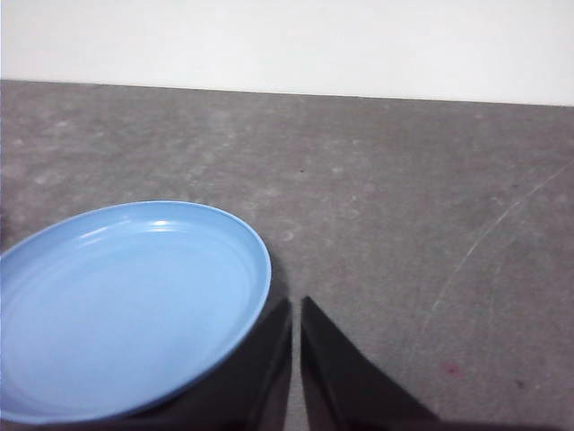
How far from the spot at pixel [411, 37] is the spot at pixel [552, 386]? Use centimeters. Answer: 55.1 centimeters.
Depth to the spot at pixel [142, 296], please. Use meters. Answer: 0.295 meters.
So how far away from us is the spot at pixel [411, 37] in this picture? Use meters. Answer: 0.635 meters.
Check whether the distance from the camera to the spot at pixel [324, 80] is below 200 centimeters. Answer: Yes.
